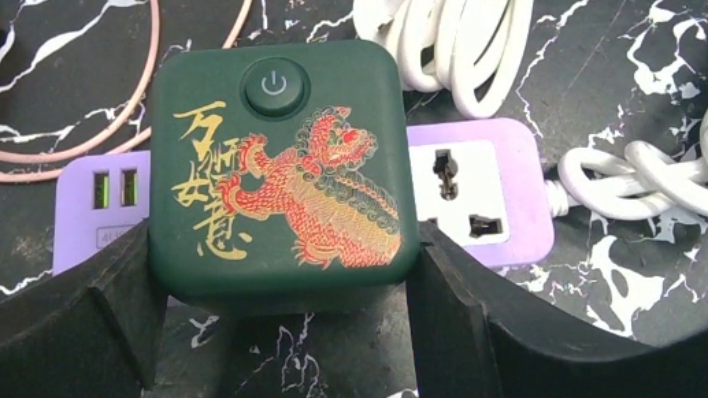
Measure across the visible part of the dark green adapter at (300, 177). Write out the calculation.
Real span: about 5.4 cm
Edges: (152, 188), (410, 170)
Apparent span = sqrt((410 - 152)^2 + (188 - 170)^2) = 259 px
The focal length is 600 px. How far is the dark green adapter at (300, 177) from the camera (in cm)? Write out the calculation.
Distance from the camera = focal length * real span / apparent span = 600 * 5.4 / 259 = 12.5 cm
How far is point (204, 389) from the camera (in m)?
0.203
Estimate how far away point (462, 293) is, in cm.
9.7
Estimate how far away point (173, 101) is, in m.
0.130
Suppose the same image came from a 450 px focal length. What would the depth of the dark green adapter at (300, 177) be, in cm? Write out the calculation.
Distance from the camera = focal length * real span / apparent span = 450 * 5.4 / 259 = 9.4 cm
